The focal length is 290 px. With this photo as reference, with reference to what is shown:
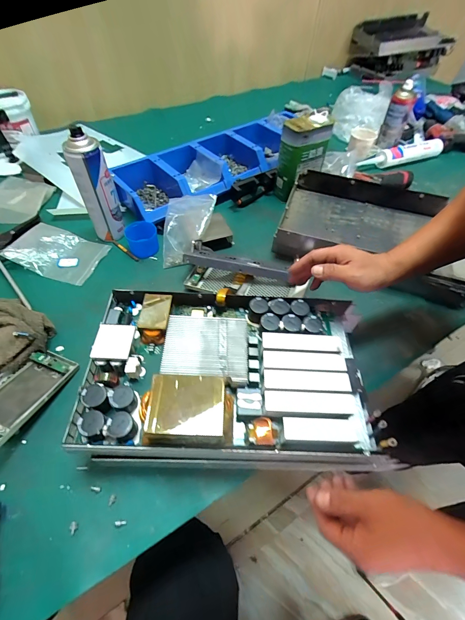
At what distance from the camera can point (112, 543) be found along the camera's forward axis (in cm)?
34.5

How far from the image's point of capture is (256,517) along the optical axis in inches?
38.83

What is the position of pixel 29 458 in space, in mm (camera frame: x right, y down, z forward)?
(-275, 201, 399)

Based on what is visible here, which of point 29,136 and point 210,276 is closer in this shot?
point 210,276

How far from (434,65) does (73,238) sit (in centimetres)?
200.2

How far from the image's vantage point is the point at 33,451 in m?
0.41

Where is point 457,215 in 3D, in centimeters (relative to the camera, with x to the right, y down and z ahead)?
(29.7, -12.5, 38.9)

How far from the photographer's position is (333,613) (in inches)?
34.23

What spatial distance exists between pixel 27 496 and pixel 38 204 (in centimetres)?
65.9

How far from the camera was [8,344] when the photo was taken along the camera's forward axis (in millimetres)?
449

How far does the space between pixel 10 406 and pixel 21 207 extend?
1.820ft

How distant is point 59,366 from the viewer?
462mm

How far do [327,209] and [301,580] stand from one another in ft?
3.59

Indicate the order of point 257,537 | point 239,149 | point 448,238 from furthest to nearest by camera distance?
point 257,537
point 239,149
point 448,238

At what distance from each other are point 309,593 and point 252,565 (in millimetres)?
186

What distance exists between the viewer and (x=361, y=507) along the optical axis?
0.29m

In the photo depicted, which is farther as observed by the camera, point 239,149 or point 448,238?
point 239,149

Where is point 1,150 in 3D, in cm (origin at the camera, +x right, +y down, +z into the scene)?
(-69.8, -48.0, 89.0)

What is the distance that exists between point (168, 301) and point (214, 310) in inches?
2.85

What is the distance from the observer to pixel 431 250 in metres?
0.40

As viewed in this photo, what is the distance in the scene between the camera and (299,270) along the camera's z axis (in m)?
0.47

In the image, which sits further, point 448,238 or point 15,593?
point 448,238

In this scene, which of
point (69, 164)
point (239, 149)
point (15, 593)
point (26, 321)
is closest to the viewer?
point (15, 593)
